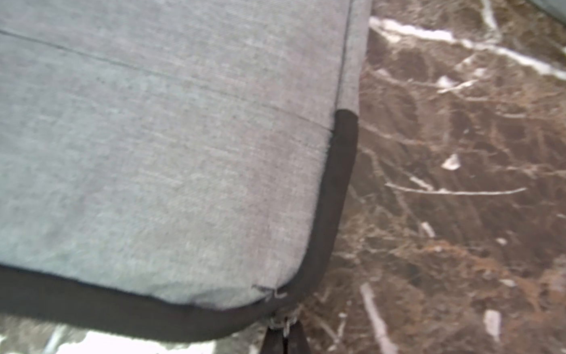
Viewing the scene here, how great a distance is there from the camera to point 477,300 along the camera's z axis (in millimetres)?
121

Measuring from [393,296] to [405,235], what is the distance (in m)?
0.026

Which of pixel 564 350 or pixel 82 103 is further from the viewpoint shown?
pixel 564 350

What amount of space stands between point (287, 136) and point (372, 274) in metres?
0.071

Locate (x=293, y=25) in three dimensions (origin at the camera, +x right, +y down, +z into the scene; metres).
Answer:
(0.004, -0.054, 0.105)

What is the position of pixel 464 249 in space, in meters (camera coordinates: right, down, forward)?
(0.084, 0.031, 0.125)

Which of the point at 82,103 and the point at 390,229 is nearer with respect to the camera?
the point at 82,103

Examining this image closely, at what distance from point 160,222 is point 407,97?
12.5 centimetres

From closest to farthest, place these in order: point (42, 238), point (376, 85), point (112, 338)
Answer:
point (42, 238) < point (112, 338) < point (376, 85)

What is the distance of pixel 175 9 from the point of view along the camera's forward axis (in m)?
0.097

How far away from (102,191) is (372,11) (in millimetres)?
150

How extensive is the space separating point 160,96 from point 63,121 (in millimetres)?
30

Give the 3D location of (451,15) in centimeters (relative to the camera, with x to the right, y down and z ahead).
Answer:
(9.1, -8.1, 14.8)

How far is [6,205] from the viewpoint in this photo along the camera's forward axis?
0.260 ft

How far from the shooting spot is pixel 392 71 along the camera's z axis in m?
0.141

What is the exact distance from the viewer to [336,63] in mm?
114

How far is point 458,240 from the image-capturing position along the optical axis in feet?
0.413

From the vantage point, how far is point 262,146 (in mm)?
93

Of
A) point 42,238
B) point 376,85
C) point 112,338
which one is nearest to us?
point 42,238

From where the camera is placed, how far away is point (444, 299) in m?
0.121

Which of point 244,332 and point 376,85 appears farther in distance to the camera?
point 376,85

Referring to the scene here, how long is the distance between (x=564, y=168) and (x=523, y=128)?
2.6cm

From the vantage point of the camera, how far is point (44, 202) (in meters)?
0.079
